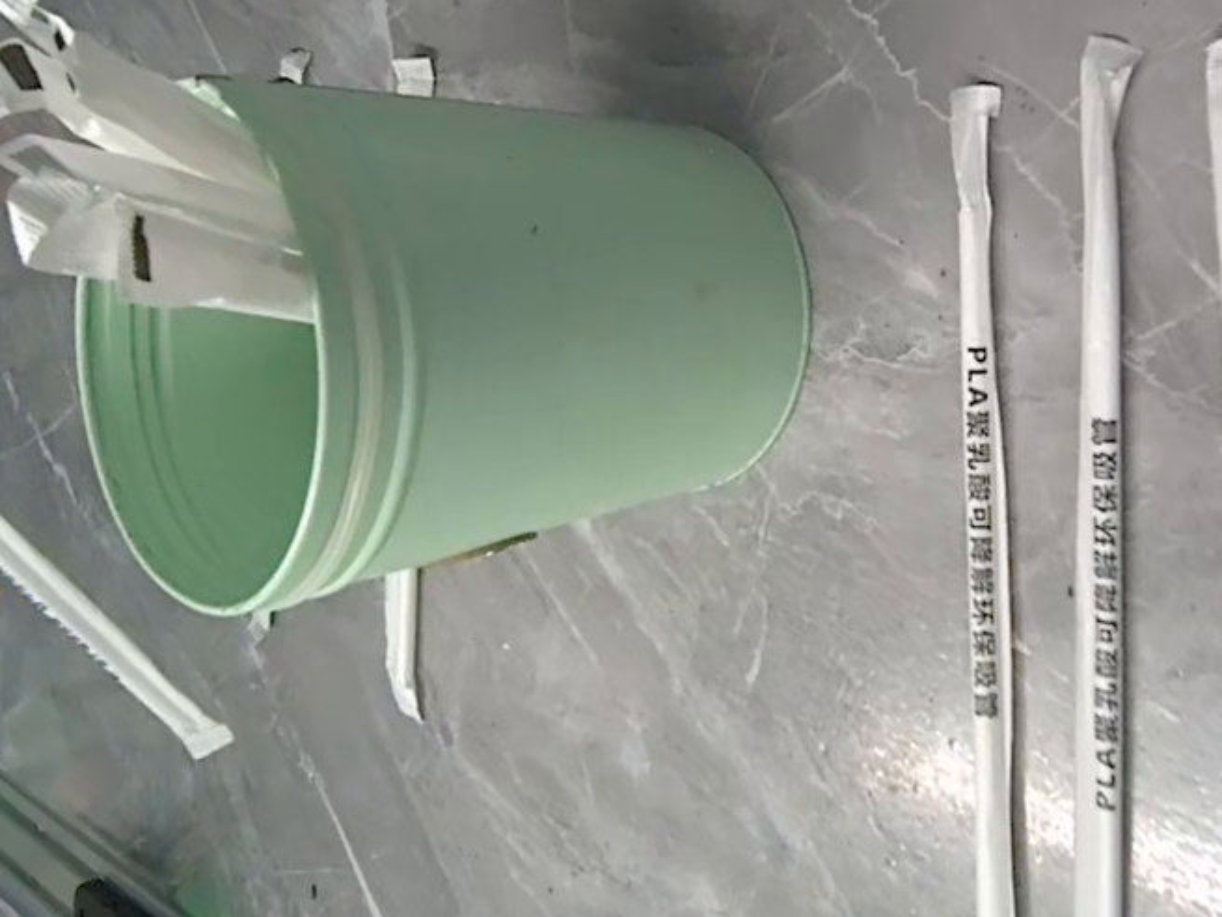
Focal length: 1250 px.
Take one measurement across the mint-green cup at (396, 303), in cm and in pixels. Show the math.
Real size ≈ 18.4 cm
Edge pixels: (82, 393), (777, 195)
Apparent size = sqrt((777 - 82)^2 + (393 - 195)^2) = 723 px
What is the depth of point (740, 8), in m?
0.369
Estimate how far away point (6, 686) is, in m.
0.718
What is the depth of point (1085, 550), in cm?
30.7
